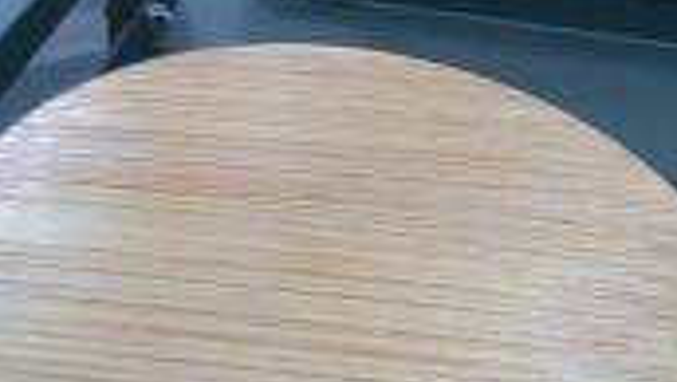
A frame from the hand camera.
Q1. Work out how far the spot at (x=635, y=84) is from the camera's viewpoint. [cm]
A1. around 27.1 centimeters

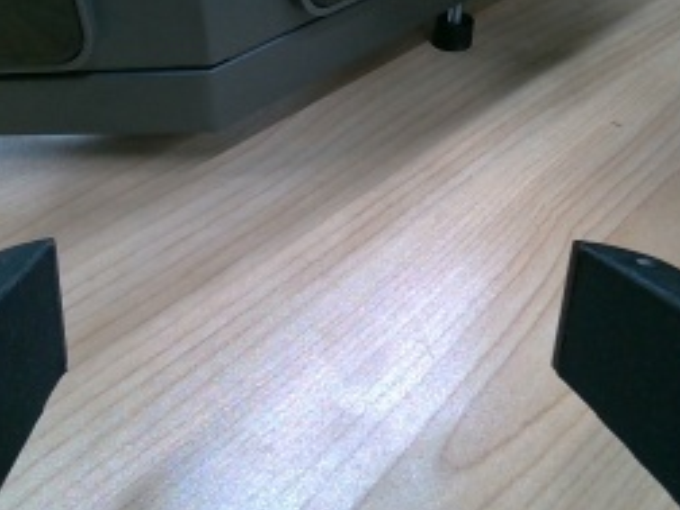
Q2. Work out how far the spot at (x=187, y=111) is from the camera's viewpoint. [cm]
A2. around 15.1 centimeters

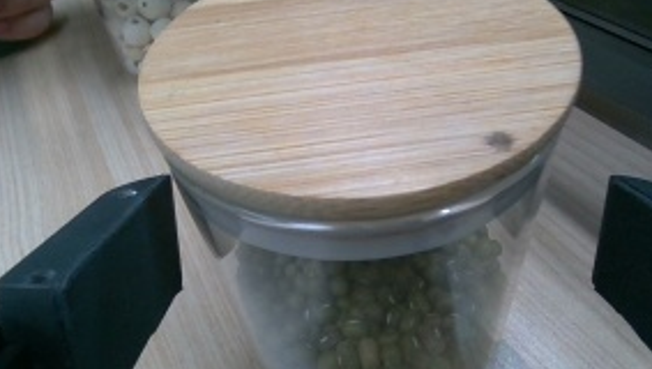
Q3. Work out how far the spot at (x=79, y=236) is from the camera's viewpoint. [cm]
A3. around 7.4 centimeters

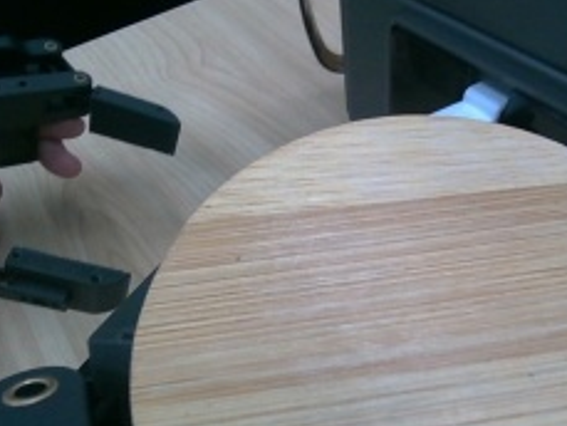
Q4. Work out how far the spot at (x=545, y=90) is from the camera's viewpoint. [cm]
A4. around 12.1 centimeters

